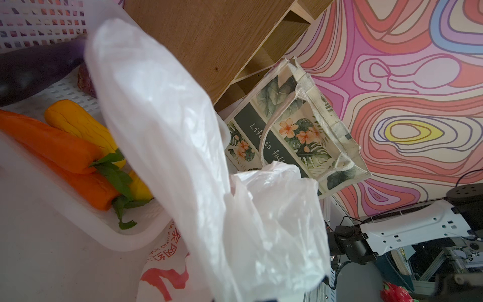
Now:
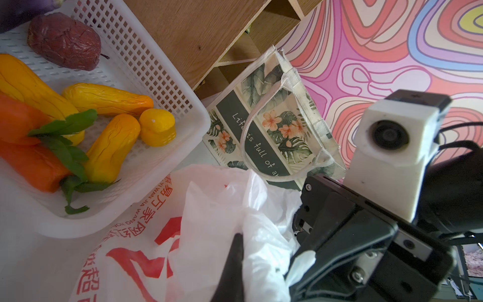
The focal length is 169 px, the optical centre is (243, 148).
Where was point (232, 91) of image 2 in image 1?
[249, 103]
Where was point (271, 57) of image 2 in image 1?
[284, 69]
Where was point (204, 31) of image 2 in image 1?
[220, 54]
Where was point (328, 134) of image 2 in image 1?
[347, 135]
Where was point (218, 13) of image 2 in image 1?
[232, 38]
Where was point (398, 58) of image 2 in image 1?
[420, 48]
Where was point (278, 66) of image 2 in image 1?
[291, 77]
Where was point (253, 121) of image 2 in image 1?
[270, 131]
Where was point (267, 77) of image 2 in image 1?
[281, 88]
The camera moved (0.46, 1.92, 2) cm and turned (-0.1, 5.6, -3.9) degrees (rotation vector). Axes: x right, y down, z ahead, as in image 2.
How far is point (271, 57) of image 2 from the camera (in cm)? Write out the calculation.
Match in image 1: (284, 69)
Lens distortion: small, but non-square pixels can throw off triangulation
Depth by eye: about 32.1 cm
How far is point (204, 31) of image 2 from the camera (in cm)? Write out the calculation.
Match in image 1: (220, 54)
Lens distortion: small, but non-square pixels can throw off triangulation
Depth by eye: about 28.4 cm
